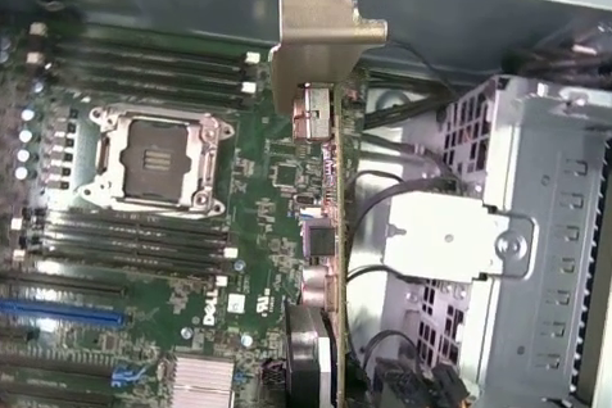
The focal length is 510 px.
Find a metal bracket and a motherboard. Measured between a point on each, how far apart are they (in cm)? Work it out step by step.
Metal bracket: pixel (462, 241), depth ≈ 28.9 cm
Motherboard: pixel (137, 212), depth ≈ 36.0 cm
Offset in the image plane ≈ 20.8 cm
Depth offset = 36.0 − 28.9 = 7.1 cm
Total distance = √(offset in the image plane² + depth offset²) = √(20.8² + 7.1²) = 22.0 cm
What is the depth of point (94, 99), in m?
0.358
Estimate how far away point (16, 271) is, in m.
0.360
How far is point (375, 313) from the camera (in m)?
0.384
